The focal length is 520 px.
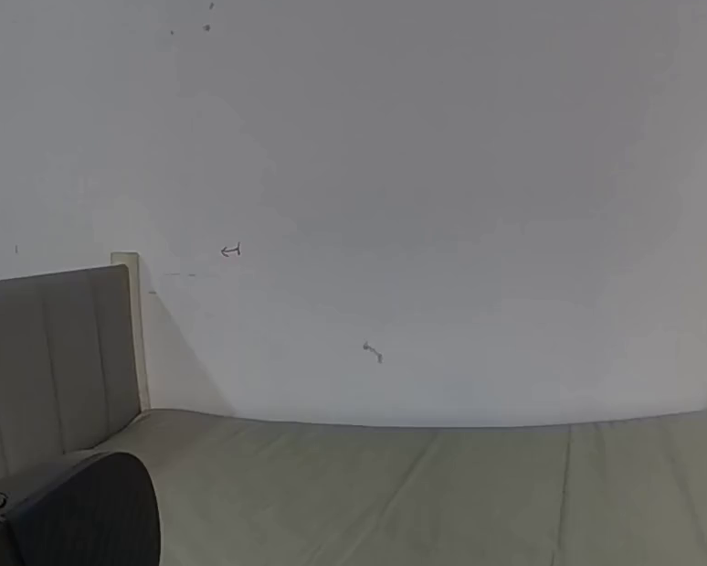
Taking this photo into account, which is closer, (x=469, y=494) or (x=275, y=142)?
(x=469, y=494)

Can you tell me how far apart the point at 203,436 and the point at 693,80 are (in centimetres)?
137.5

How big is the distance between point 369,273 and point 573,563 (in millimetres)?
728

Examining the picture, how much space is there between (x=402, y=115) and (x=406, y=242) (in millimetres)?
281

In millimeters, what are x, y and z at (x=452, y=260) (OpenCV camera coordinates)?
(214, -48, 1109)

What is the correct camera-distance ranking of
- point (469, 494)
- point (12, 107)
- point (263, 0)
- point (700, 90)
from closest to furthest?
point (469, 494), point (700, 90), point (263, 0), point (12, 107)

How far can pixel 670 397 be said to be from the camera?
105.0cm

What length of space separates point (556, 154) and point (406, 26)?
450mm

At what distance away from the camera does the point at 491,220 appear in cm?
108.3

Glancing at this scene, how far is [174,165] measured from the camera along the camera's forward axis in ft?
3.976

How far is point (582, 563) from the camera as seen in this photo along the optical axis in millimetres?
587

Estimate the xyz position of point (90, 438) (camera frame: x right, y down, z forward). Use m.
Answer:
(-0.568, 0.344, 1.017)

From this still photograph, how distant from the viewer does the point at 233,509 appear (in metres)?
0.796

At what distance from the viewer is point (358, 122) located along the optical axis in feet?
3.654

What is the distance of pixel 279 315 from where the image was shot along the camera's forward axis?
1.200 metres

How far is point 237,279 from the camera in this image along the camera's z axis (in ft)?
3.973

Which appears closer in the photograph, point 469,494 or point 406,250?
point 469,494

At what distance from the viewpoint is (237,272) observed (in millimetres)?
1209

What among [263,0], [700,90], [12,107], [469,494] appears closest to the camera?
[469,494]

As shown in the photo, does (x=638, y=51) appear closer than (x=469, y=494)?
No

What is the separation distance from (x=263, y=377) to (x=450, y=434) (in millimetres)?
452

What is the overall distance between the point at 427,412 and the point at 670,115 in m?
0.880

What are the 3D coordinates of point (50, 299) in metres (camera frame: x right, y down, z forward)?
(-0.598, 0.051, 0.927)
